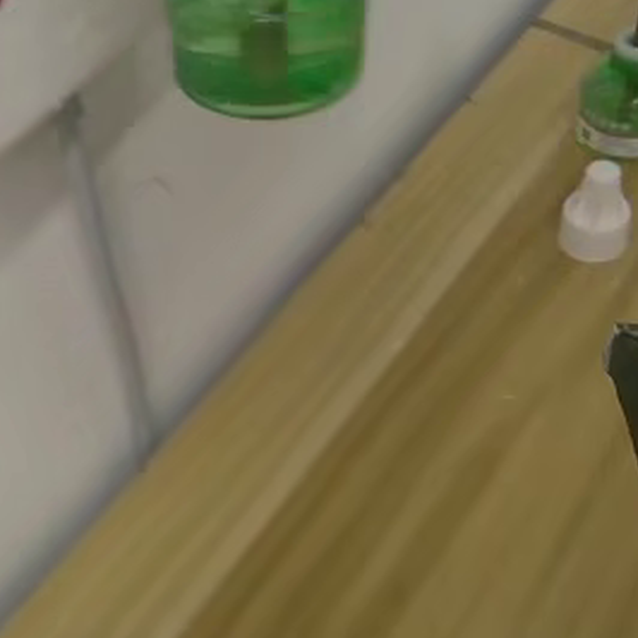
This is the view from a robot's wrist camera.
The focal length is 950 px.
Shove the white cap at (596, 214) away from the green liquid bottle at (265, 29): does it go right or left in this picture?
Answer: right
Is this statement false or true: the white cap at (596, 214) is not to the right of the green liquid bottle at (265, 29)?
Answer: false
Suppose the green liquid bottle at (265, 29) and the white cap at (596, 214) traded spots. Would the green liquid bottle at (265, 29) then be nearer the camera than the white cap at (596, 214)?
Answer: no
